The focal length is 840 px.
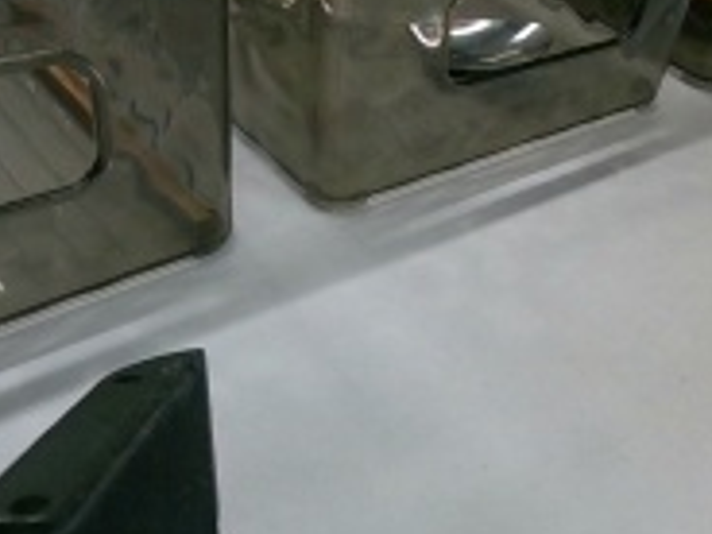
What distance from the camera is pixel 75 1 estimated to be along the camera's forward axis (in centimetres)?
16.5

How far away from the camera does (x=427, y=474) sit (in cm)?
17.4

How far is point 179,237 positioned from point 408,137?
0.069m

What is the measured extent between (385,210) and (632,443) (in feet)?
0.325

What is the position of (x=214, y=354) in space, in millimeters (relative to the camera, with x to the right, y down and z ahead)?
(-32, 20, 197)

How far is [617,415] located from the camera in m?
0.189

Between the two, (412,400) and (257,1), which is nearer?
(412,400)

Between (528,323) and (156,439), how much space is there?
0.144m

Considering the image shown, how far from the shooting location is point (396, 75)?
0.730 ft

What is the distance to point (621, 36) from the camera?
270 mm

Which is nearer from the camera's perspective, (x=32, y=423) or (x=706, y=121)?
(x=32, y=423)

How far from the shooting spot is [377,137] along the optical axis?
232 mm

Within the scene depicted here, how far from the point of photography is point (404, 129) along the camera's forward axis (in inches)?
9.32

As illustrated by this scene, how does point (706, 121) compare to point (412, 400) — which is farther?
point (706, 121)

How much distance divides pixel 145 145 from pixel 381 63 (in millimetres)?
63

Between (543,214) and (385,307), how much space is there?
66mm

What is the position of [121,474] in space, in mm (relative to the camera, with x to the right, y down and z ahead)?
(-21, 19, 76)

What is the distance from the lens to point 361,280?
0.221 m

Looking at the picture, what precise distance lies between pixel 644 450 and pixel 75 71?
14.3 centimetres

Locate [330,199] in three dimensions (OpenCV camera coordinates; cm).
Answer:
(-0.6, -1.9, 24.0)

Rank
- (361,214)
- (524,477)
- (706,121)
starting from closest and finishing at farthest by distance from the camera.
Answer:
(524,477) → (361,214) → (706,121)

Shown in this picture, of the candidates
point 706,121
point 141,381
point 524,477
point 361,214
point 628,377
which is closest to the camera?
point 141,381

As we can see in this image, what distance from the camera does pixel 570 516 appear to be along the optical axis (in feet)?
0.547
